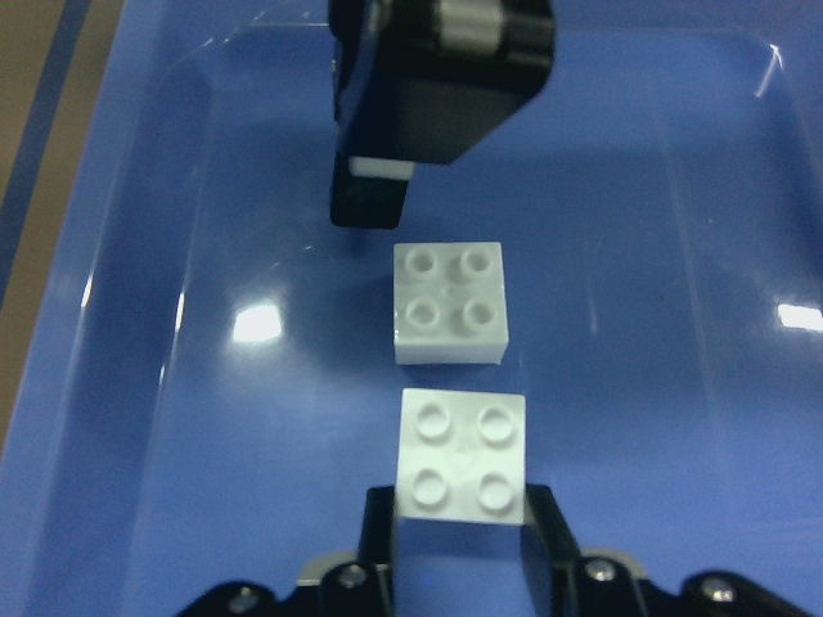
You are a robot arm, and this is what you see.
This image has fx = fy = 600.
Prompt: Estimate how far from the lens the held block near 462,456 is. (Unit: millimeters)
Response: 148

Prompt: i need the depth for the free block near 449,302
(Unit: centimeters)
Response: 16.8

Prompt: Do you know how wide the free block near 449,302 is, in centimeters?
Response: 3.2

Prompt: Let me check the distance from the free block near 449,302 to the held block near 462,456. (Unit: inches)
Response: 1.7

